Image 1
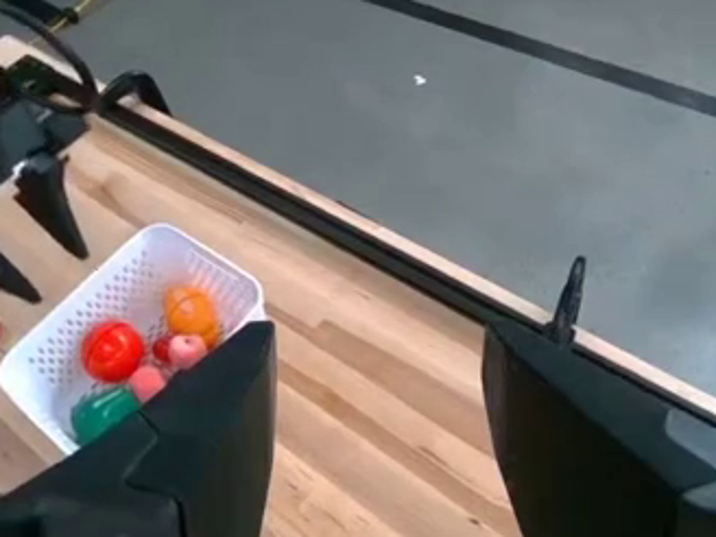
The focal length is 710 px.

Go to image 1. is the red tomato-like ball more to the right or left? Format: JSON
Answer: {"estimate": "left"}
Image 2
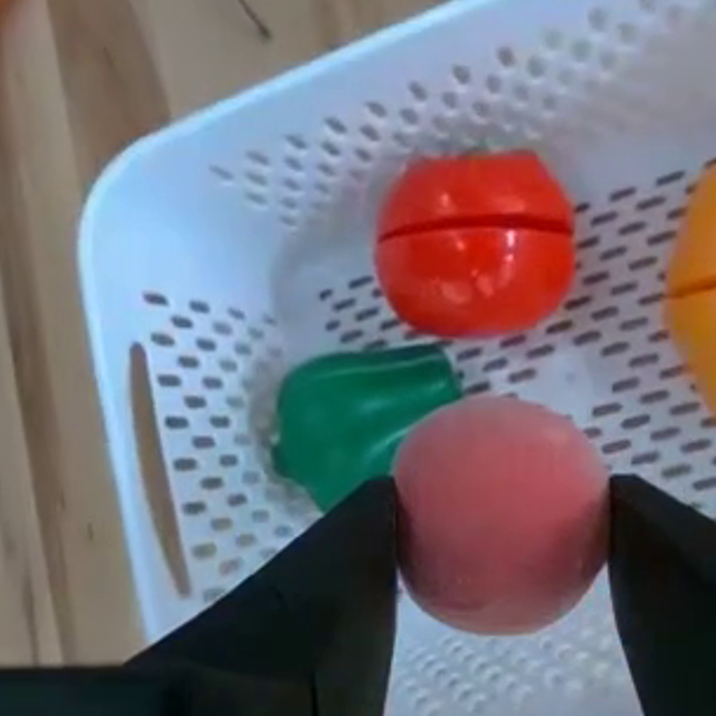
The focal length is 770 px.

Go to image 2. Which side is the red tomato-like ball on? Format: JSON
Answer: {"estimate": "right"}
